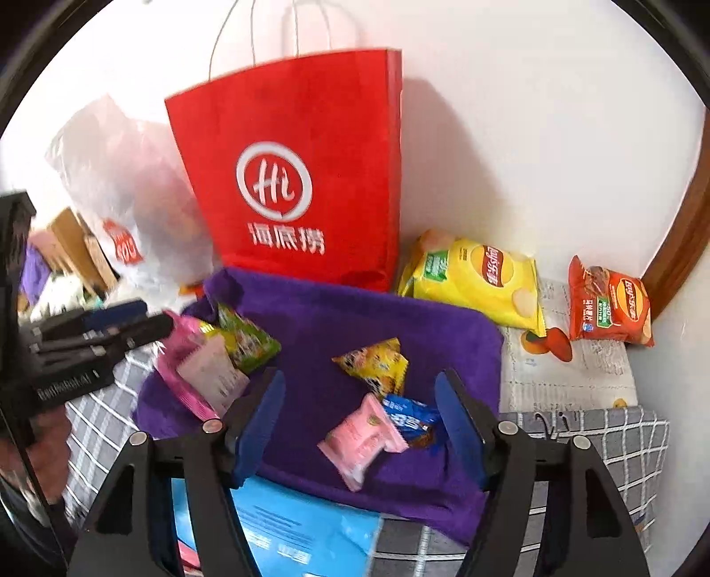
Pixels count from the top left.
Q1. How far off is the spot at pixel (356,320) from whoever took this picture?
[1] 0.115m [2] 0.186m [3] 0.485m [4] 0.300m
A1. 4

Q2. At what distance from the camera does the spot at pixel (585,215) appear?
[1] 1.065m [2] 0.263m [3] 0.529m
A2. 2

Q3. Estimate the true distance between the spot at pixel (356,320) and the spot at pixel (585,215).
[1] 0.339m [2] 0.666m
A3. 1

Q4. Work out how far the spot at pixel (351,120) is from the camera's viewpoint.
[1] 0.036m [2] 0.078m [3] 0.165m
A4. 3

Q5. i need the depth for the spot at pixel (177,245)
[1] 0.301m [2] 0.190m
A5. 1

